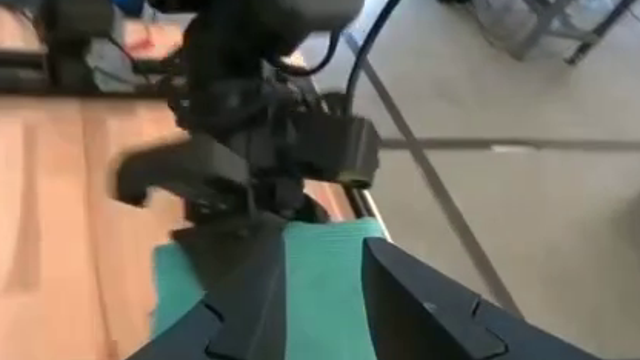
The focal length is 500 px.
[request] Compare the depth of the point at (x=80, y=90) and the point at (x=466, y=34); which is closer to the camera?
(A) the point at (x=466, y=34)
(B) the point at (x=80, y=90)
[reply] (B) the point at (x=80, y=90)
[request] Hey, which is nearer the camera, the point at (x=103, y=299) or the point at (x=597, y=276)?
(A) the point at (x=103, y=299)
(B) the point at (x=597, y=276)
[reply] (A) the point at (x=103, y=299)
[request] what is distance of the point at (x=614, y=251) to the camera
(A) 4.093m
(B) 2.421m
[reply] (B) 2.421m
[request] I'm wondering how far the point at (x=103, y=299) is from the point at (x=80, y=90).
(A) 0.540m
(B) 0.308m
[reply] (B) 0.308m
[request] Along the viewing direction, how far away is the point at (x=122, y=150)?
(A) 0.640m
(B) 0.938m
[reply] (A) 0.640m
